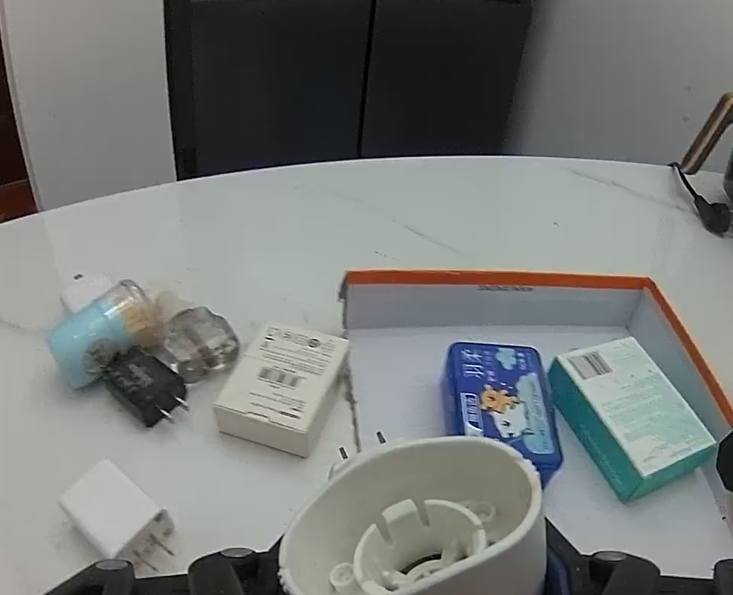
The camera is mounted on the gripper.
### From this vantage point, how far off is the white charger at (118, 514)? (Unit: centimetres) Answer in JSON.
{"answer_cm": 25.2}

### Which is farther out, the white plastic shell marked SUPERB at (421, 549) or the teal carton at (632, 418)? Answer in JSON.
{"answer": "teal carton"}

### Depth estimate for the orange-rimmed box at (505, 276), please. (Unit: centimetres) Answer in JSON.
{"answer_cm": 38.1}

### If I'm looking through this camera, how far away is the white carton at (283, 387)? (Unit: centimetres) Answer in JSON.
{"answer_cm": 32.1}

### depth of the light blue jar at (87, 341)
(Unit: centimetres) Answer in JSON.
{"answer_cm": 32.5}

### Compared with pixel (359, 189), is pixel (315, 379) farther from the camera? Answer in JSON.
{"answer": false}

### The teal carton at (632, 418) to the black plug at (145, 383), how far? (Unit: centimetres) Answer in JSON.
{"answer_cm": 29.0}

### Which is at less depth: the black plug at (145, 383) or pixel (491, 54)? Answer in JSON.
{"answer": "black plug at (145, 383)"}

